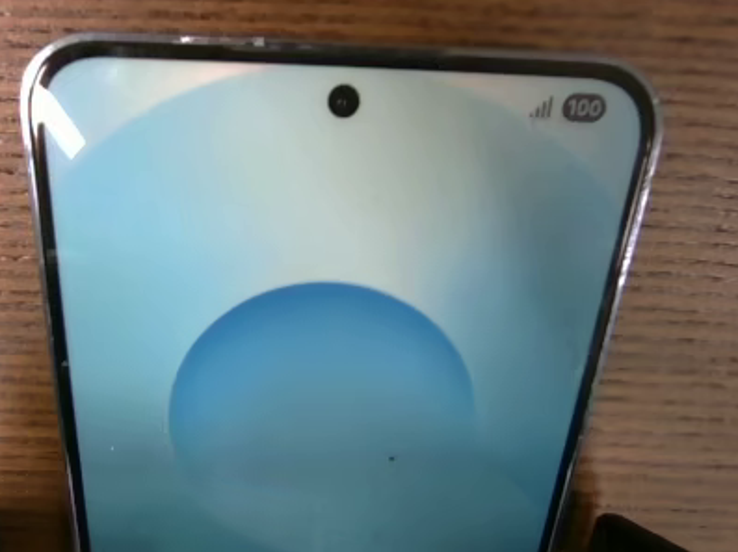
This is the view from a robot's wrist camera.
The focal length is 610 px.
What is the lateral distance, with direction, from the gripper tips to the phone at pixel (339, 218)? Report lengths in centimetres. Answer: right 0.6
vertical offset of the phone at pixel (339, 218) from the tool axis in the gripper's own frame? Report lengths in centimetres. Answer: up 5.2
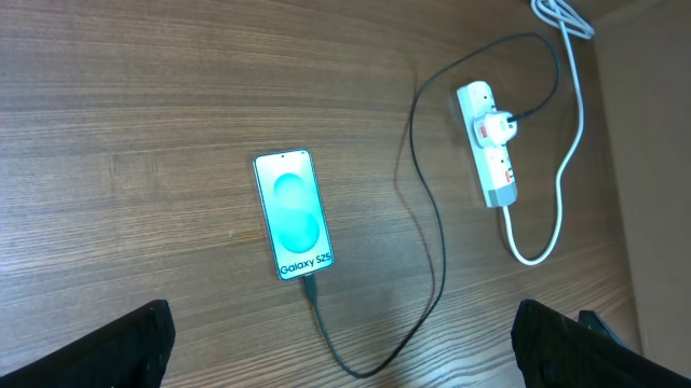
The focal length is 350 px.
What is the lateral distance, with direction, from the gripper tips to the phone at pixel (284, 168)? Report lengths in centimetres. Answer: left 7.3
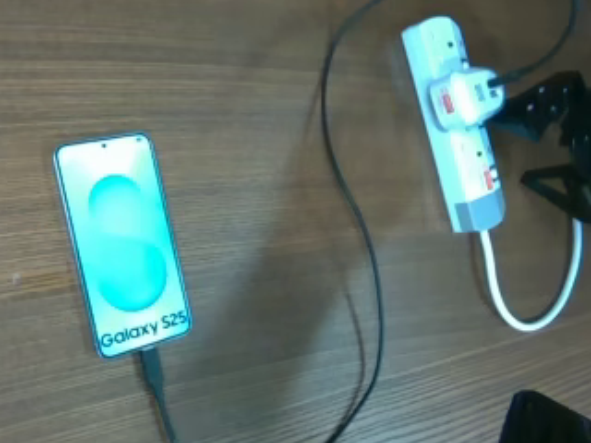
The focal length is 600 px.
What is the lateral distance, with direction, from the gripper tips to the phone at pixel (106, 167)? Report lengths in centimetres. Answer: left 7.5
